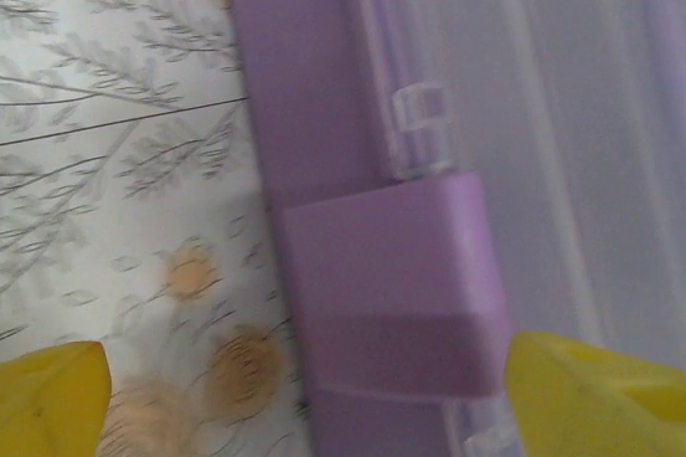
Measured only along the gripper's pointing direction, how far away from the fingertips is the purple latch at (387, 282)?
[1] 46 millimeters
[2] 21 millimeters
[3] 5 millimeters
[4] 10 millimeters
[2]
What planar nudge makes the fingers point straight at the purple latch at (387, 282)?
right 19 millimeters; up 2 millimeters
